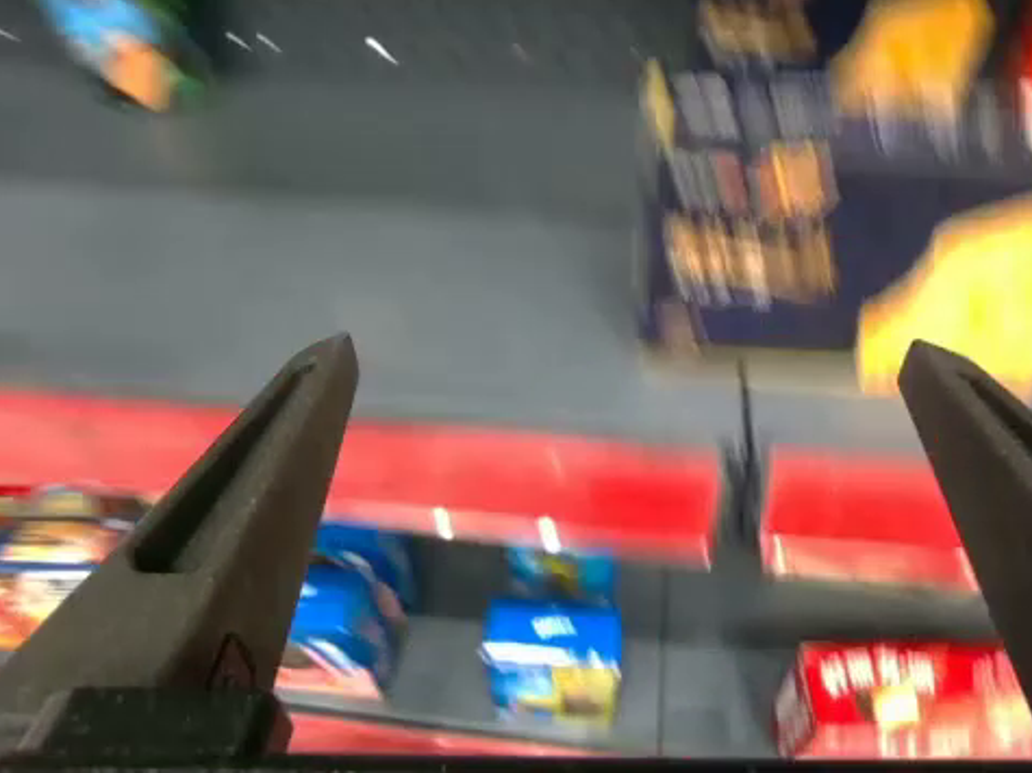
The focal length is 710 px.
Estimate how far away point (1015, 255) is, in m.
0.231
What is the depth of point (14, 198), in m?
0.378
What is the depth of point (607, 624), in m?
0.496
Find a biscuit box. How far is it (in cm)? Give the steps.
Position in the image: (550, 650)
Edges: (480, 654), (621, 668)
Apparent size = sqrt((621 - 480)^2 + (668 - 654)^2) = 142 px
True size ≈ 9.8 cm
Distance from the camera = focal length * true size / apparent size = 710 * 9.8 / 142 = 49.0 cm
